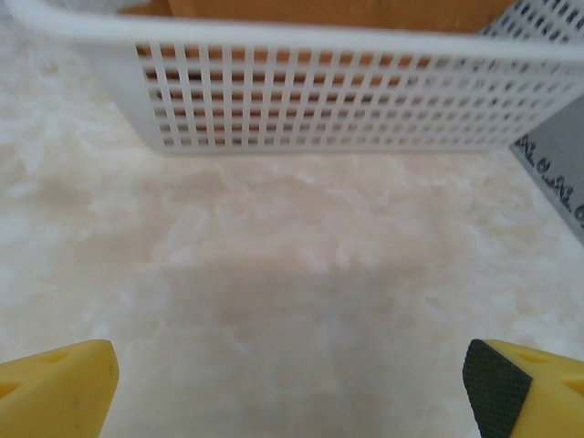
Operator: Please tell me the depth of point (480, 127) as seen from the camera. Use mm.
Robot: Maybe 254 mm.
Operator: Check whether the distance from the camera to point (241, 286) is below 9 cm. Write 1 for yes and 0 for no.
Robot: 0
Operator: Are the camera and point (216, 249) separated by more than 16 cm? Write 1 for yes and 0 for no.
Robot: 1
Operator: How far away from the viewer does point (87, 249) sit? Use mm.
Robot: Point (87, 249) sits about 196 mm away.
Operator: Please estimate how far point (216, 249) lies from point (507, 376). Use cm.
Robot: Roughly 15.8 cm.
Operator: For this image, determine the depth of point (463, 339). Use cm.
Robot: Roughly 19.1 cm from the viewpoint.
